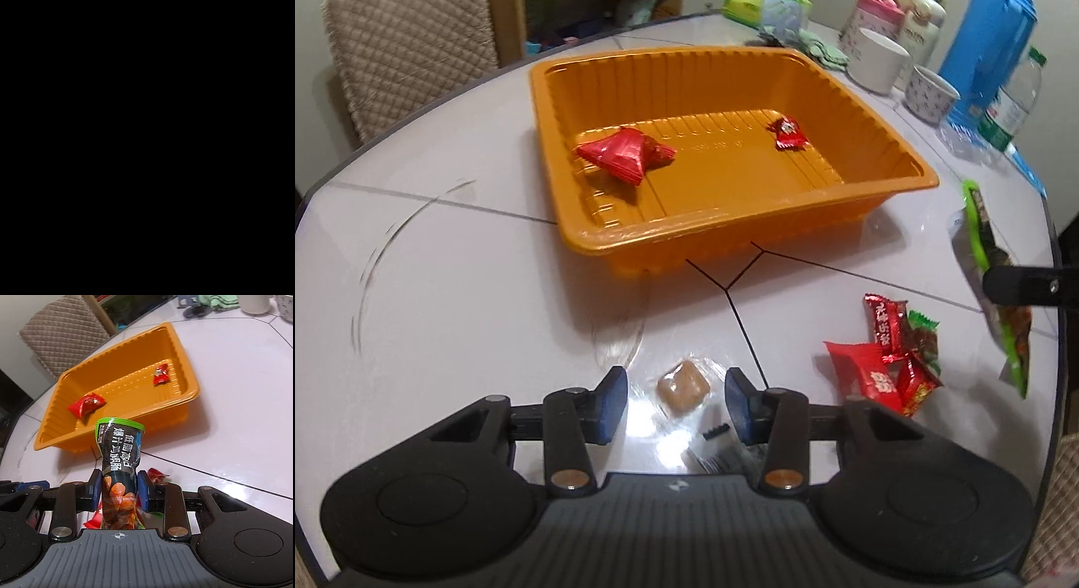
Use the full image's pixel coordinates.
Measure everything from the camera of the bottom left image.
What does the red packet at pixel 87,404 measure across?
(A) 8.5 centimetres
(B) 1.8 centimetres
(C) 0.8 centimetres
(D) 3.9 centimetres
(D) 3.9 centimetres
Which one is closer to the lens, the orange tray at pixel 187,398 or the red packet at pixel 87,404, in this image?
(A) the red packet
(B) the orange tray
(B) the orange tray
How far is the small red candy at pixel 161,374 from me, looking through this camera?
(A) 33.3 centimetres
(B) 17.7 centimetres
(A) 33.3 centimetres
